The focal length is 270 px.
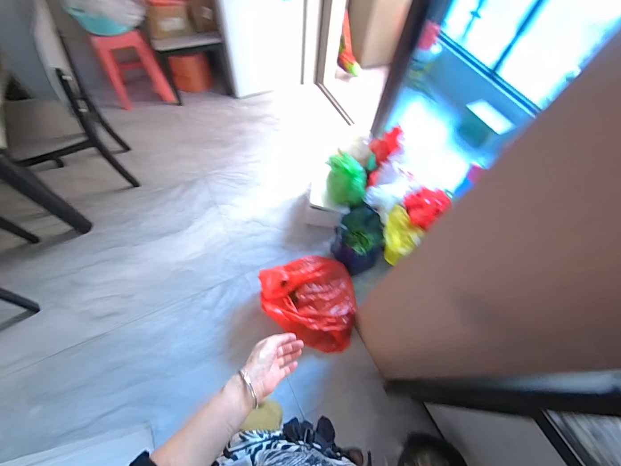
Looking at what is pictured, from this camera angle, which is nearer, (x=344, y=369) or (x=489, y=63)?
(x=344, y=369)

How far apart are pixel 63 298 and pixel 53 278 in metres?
0.12

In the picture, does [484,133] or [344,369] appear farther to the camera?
[484,133]

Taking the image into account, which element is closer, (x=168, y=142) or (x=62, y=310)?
(x=62, y=310)

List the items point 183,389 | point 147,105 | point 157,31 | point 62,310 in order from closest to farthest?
point 183,389 → point 62,310 → point 157,31 → point 147,105

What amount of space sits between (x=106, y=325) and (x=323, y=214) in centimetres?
124.9

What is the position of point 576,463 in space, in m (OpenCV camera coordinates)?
(0.547, 0.475, 0.564)

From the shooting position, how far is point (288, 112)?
7.138ft

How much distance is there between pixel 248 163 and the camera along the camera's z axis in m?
1.86

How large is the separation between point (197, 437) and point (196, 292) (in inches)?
48.18

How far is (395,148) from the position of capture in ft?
4.90

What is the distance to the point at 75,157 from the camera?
1.69 m

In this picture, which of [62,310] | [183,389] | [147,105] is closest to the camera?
[183,389]

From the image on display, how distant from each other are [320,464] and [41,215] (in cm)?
202.1

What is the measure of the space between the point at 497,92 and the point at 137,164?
2533 mm

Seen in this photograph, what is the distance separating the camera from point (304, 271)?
1289 millimetres

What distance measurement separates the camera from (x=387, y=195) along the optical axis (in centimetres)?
142.0

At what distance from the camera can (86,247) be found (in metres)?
1.49

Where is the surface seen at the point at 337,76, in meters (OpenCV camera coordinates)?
(0.235, -1.342, 2.357)

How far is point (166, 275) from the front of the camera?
1.49m

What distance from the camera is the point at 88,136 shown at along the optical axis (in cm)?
137.2

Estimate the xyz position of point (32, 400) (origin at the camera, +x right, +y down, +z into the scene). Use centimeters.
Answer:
(-119.7, 72.1, 118.2)

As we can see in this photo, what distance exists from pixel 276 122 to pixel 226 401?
2019mm
